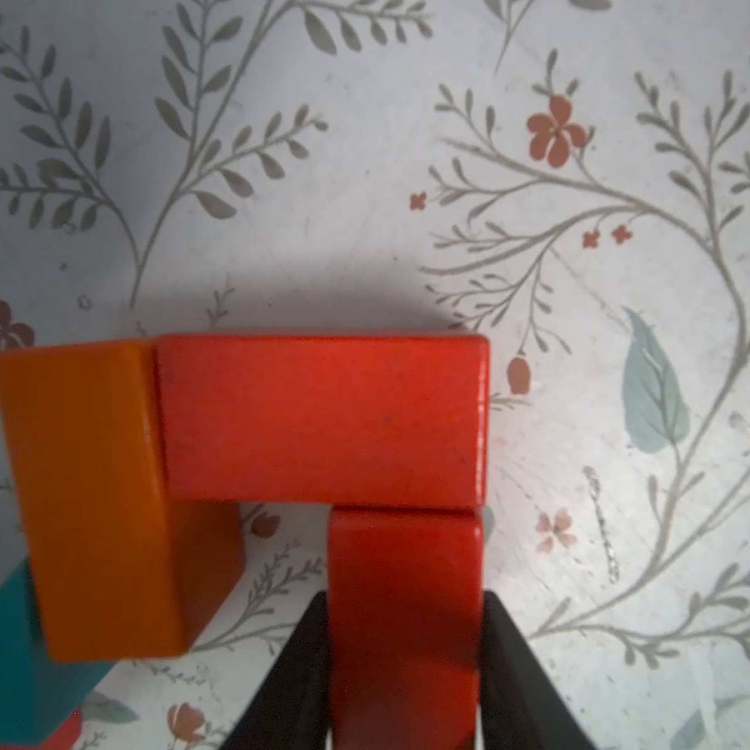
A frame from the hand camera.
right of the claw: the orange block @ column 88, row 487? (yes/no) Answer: no
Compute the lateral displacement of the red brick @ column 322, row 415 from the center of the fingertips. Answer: Should be 0.6 in left.
